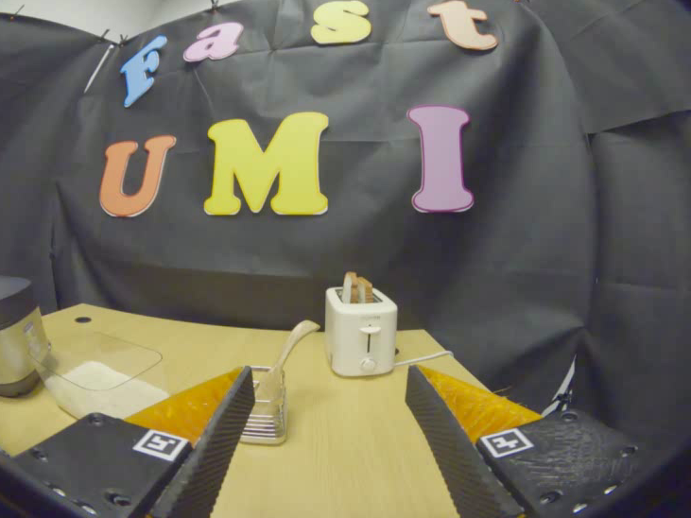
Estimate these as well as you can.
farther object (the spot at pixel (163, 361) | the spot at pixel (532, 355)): The spot at pixel (532, 355)
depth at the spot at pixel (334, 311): 22.3 inches
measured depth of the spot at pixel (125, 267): 33.0 inches
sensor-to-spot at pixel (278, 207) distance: 31.0 inches
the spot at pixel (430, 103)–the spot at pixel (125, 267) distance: 42.6 inches
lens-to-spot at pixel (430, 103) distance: 28.0 inches
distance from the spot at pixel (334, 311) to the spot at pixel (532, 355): 22.1 inches
